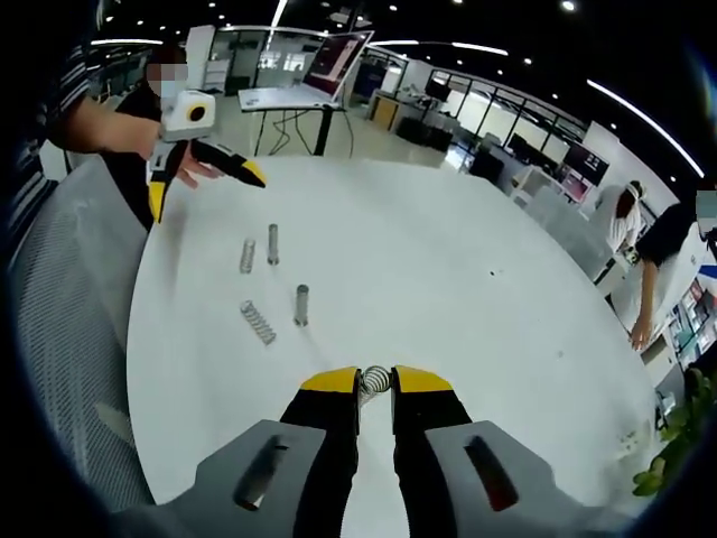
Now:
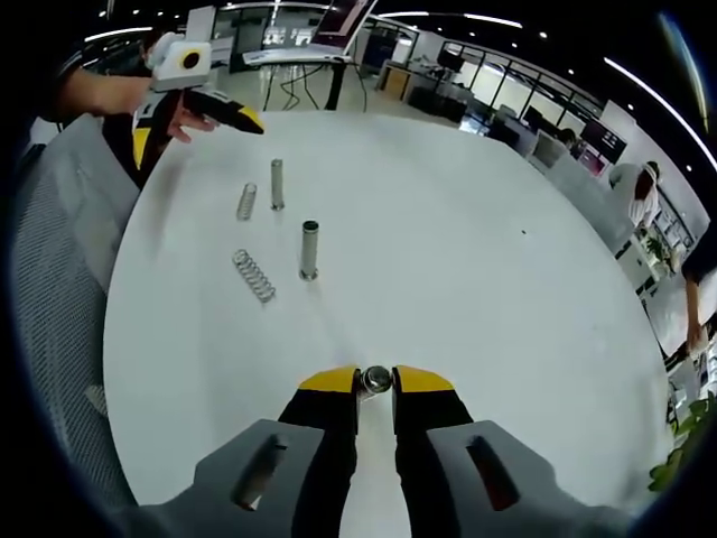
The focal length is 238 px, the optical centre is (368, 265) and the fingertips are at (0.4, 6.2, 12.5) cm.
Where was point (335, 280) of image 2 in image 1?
[322, 326]
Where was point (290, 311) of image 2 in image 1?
[288, 351]
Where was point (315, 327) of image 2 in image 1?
[307, 364]
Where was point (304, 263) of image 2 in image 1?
[297, 314]
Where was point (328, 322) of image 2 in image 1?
[318, 359]
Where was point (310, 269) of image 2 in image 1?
[303, 317]
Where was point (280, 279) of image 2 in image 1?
[278, 325]
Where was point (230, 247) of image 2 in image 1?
[235, 296]
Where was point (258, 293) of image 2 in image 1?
[262, 337]
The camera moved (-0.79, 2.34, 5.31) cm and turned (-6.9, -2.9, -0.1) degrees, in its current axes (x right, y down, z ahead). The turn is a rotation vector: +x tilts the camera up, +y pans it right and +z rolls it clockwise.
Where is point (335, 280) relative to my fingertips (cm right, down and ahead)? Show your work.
In image 1: (322, 326)
Lens distortion: too large to triangulate
Depth by eye ≈ 20.6 cm
Right of the camera = (x - centre x) * depth / focal length = (335 - 368) * 20.6 / 238 = -2.9 cm
Down from the camera = (y - centre y) * depth / focal length = (280 - 265) * 20.6 / 238 = 1.3 cm
Offset = (right, down, depth) - fingertips = (-2.9, 1.3, 20.6) - (0.4, 6.2, 12.5) = (-3.3, -4.9, 8.1) cm
Between the fingers? no
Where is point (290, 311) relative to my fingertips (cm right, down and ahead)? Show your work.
In image 1: (288, 351)
Lens distortion: too large to triangulate
Depth by eye ≈ 17.8 cm
Right of the camera ≈ -6.1 cm
Down from the camera ≈ 3.6 cm
Offset = (right, down, depth) - fingertips = (-6.1, 3.6, 17.8) - (0.4, 6.2, 12.5) = (-6.5, -2.6, 5.3) cm
Between the fingers? no
